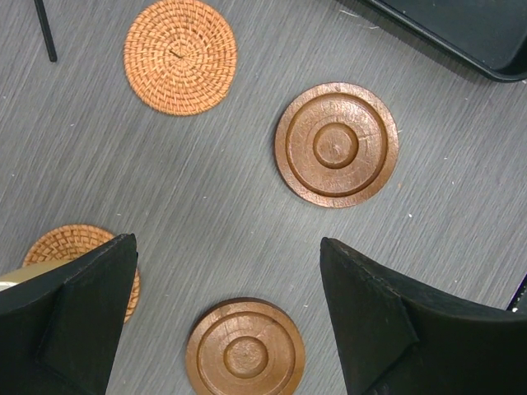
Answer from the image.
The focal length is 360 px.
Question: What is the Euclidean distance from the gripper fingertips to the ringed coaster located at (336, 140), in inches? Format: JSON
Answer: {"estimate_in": 8.0}

